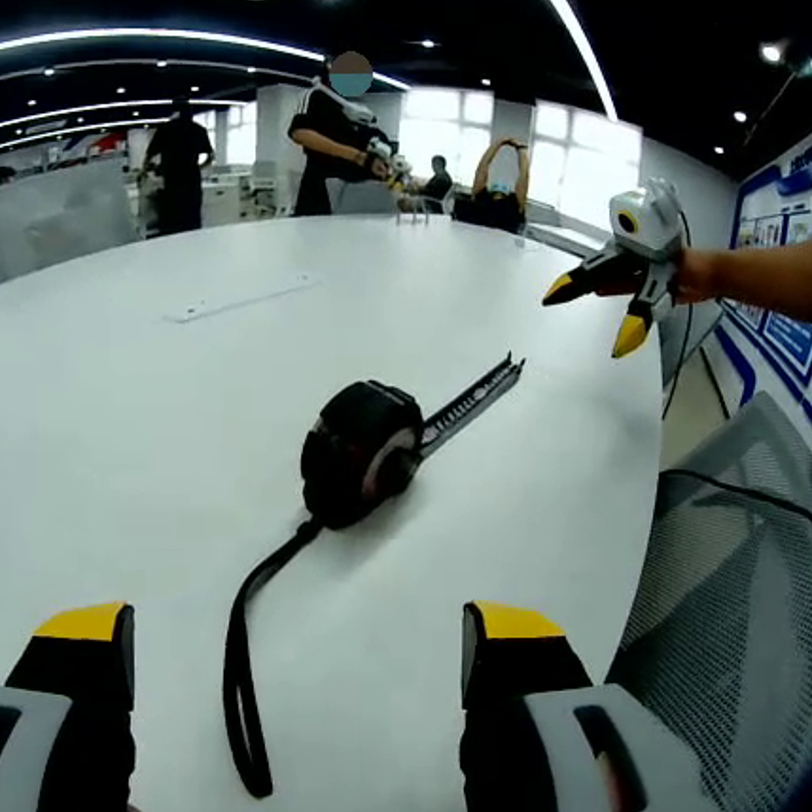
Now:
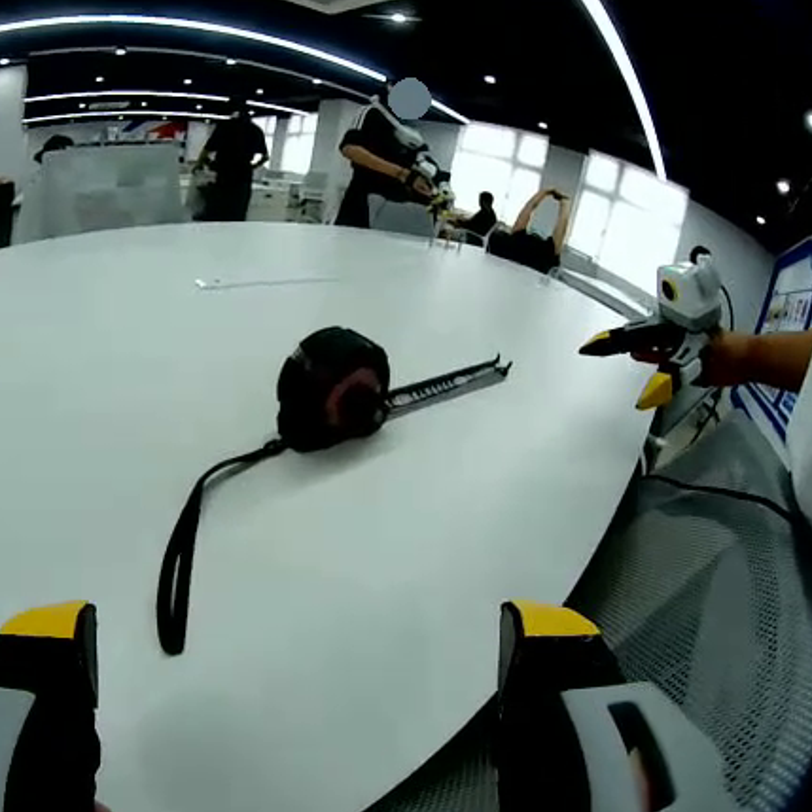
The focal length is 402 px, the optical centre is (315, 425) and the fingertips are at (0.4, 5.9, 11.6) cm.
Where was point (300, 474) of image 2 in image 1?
[342, 556]
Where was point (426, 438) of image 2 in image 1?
[460, 474]
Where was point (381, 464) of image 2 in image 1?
[423, 521]
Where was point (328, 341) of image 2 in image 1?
[355, 406]
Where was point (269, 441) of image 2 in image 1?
[301, 525]
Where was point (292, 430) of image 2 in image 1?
[324, 509]
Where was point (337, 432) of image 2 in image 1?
[374, 501]
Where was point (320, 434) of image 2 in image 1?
[357, 509]
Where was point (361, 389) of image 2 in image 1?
[398, 453]
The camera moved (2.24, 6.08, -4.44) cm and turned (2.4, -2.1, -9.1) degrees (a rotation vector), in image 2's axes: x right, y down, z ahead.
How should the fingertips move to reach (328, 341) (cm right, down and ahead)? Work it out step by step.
In image 1: (355, 406)
Lens distortion: small
Corrected for the turn = (355, 406) rotated by (-2.4, 2.1, 9.1) degrees = (371, 430)
Disparity in y = 430 - 341 = 89 px
Pixels from centre = 430 - 425 = 5 px
Depth = (focal length * move down - pixels from centre * move ahead) / disparity = (402 * 6.08 - 5 * (-4.44)) / 89 = (2444.16 - (-22.2)) / 89 = 2466.36 / 89 = 27.7 cm
Right of the camera = (x - centre x) * depth / focal length = (328 - 315) * 27.7 / 402 = 0.9 cm
Down from the camera = (y - centre y) * depth / focal length = (341 - 425) * 27.7 / 402 = -5.8 cm
Offset = (right, down, depth) - fingertips = (0.9, -5.8, 27.7) - (0.4, 5.9, 11.6) = (0.5, -11.7, 16.1) cm
Between the fingers? no
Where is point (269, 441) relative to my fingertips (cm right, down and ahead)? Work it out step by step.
In image 1: (301, 525)
Lens distortion: small
Corrected for the turn = (301, 525) rotated by (-2.4, 2.1, 9.1) degrees = (298, 541)
Disparity in y = 541 - 441 = 100 px
Pixels from centre = 541 - 425 = 116 px
Depth = (focal length * move down - pixels from centre * move ahead) / disparity = (402 * 6.08 - 116 * (-4.44)) / 100 = (2444.16 - (-515.04)) / 100 = 2959.2 / 100 = 29.6 cm
Right of the camera = (x - centre x) * depth / focal length = (269 - 315) * 29.6 / 402 = -3.4 cm
Down from the camera = (y - centre y) * depth / focal length = (441 - 425) * 29.6 / 402 = 1.2 cm
Offset = (right, down, depth) - fingertips = (-3.4, 1.2, 29.6) - (0.4, 5.9, 11.6) = (-3.8, -4.7, 18.0) cm
Between the fingers? no
